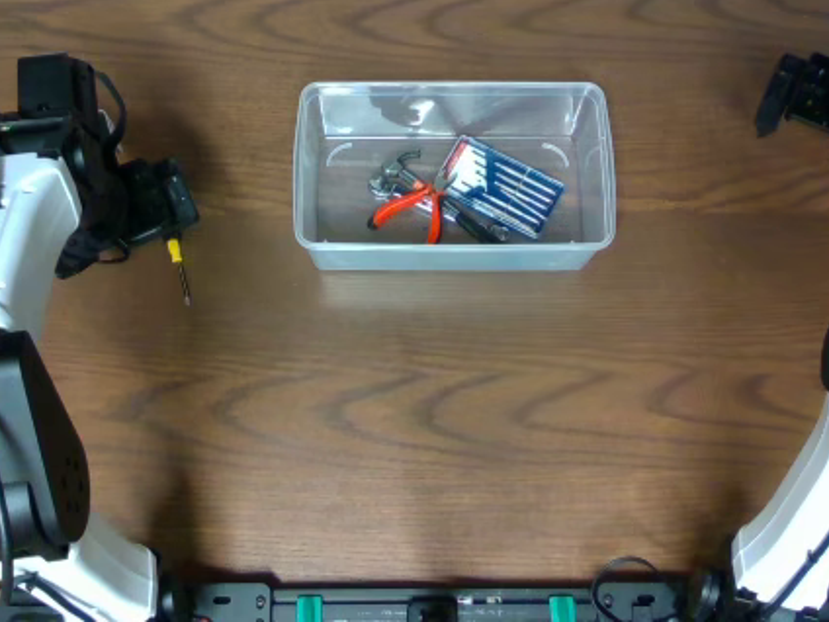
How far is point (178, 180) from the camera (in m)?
0.814
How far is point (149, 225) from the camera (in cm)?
78.9
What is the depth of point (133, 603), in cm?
65.4
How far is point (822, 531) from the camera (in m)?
0.613
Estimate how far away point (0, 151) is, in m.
0.599
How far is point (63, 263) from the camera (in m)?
0.817
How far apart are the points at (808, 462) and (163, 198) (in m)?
0.555
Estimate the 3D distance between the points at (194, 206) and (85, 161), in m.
0.187
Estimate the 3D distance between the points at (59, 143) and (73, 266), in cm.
23.9
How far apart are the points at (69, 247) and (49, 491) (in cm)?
37.0
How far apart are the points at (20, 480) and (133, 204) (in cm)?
36.1
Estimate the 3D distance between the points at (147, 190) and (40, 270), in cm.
25.5
